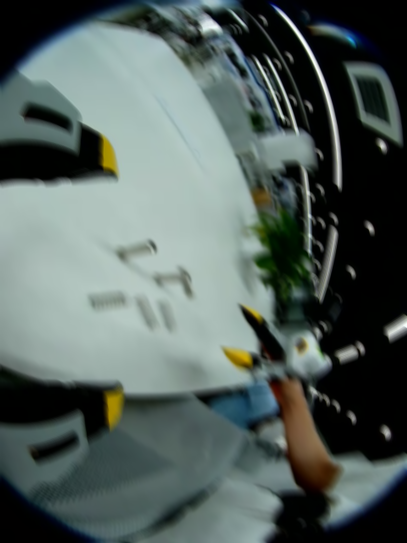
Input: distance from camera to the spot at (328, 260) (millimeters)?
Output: 4694
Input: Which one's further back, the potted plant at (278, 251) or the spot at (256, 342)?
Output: spot at (256, 342)
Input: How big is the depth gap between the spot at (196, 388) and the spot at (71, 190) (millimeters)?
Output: 213
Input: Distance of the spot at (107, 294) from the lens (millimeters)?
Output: 202
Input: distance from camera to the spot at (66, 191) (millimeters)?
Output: 146
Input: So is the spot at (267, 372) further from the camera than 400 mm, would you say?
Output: No.
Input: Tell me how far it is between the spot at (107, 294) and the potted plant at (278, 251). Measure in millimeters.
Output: 625
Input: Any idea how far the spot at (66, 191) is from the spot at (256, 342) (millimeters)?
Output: 1087
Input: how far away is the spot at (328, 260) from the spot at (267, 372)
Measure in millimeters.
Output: 6042
